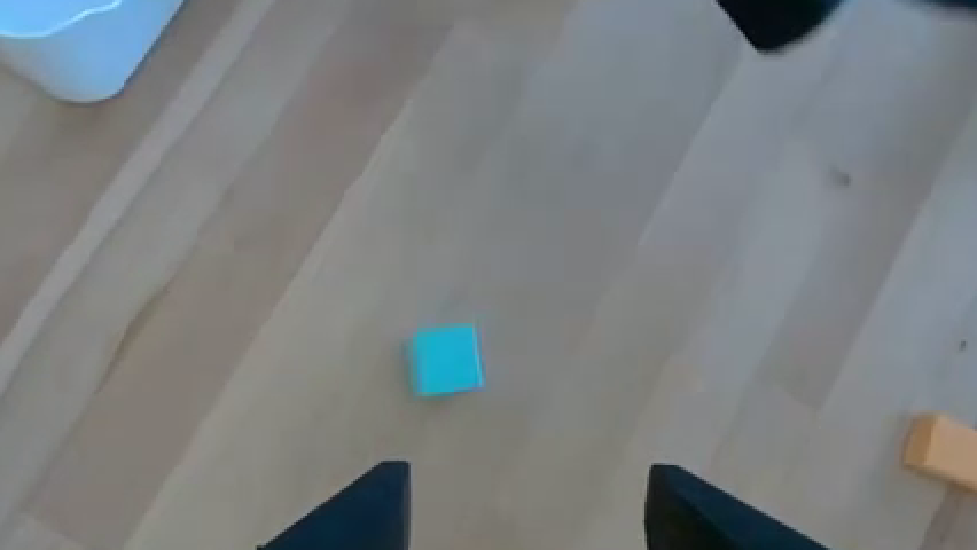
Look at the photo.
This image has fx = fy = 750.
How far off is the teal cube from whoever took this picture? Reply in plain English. Looks like 352 millimetres.
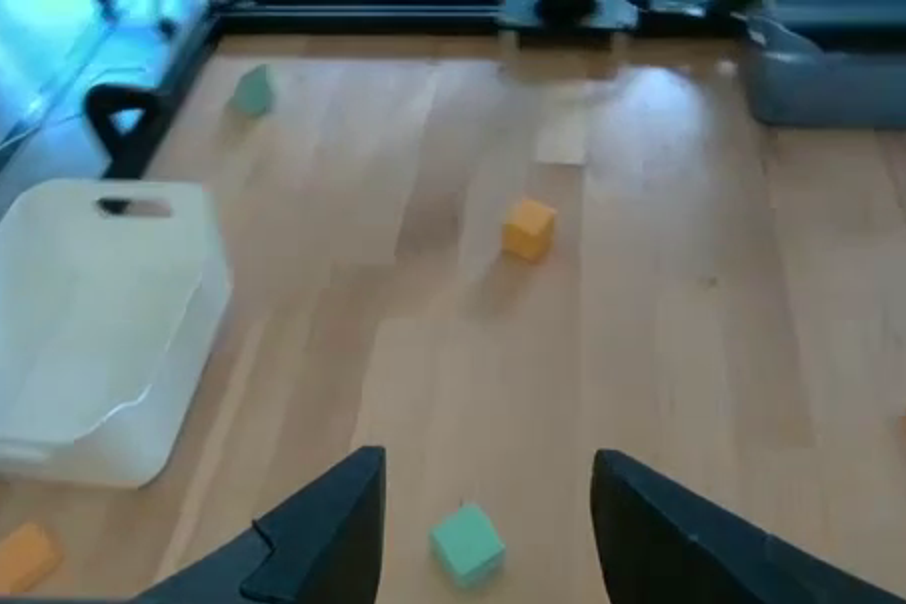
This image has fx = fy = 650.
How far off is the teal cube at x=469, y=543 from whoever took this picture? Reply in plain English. Looks like 346 millimetres.
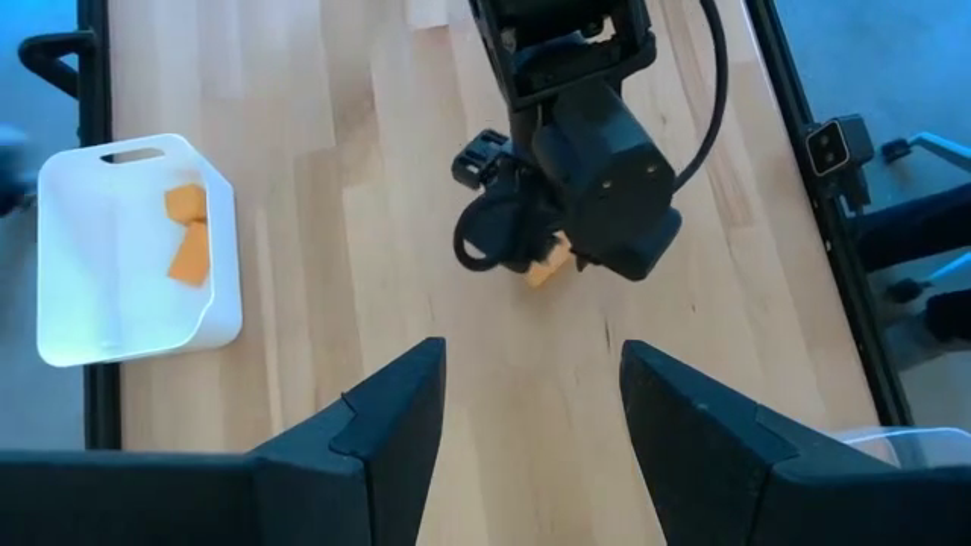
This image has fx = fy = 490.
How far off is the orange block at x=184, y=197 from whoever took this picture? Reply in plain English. Looks like 491 millimetres.
